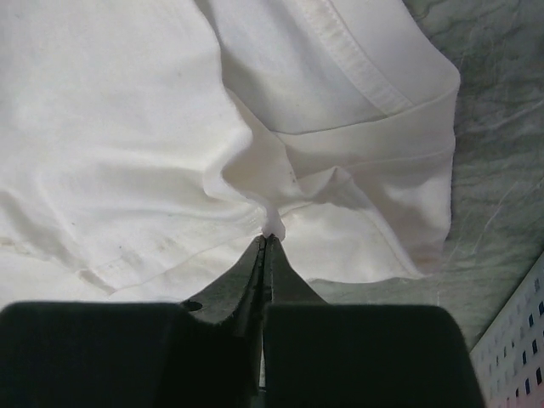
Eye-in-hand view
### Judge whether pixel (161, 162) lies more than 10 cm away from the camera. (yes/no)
Yes

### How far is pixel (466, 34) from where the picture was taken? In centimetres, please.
11.8

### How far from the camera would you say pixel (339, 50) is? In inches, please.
5.1

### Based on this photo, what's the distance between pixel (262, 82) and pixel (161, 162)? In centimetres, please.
6.6

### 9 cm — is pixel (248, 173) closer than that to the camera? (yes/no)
No

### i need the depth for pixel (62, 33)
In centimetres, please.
13.5

